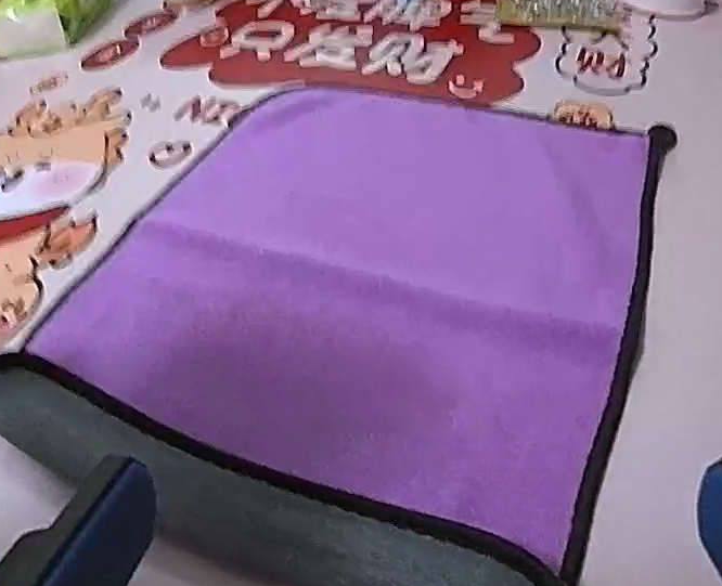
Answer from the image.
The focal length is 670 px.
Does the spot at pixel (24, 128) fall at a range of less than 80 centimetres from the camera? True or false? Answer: true
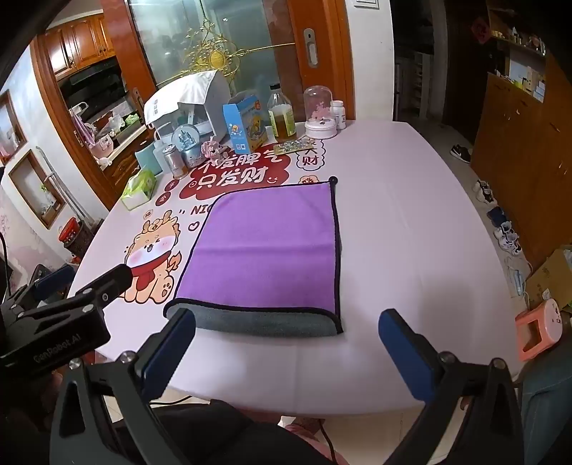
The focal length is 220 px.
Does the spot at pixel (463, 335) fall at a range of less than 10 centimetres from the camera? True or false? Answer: false
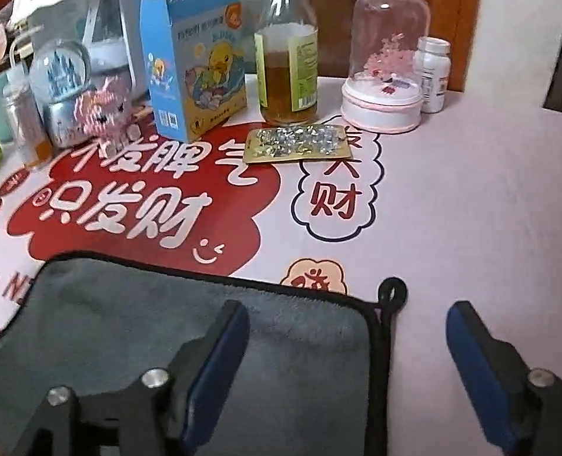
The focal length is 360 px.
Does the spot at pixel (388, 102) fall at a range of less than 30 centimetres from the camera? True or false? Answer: false
